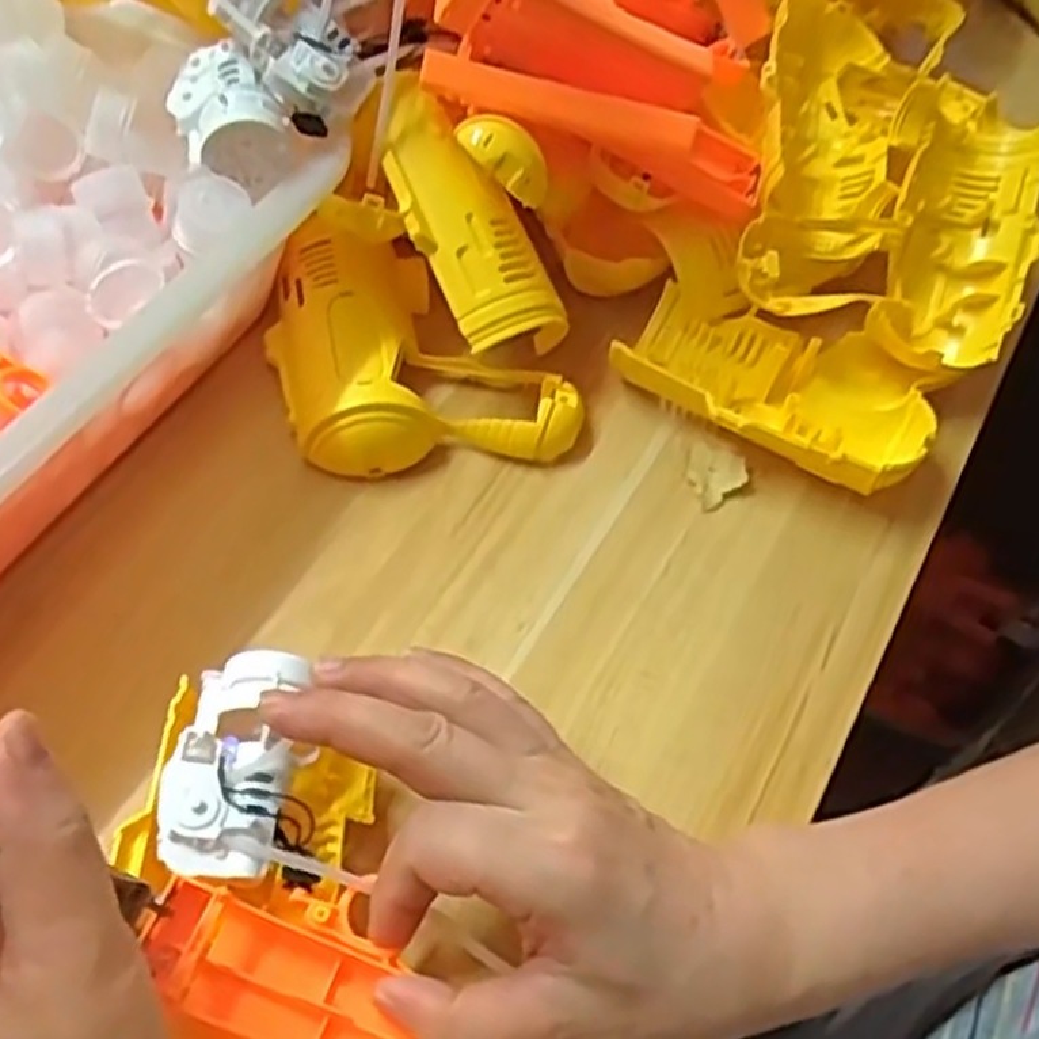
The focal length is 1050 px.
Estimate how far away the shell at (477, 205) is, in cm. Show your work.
Edges: (398, 74), (550, 351)
True size ≈ 13.0 cm
Apparent size = √((550 − 398)² + (351 − 74)²) = 316 px
Distance from the camera = focal length × true size / apparent size = 1050 × 13.0 / 316 = 43.2 cm
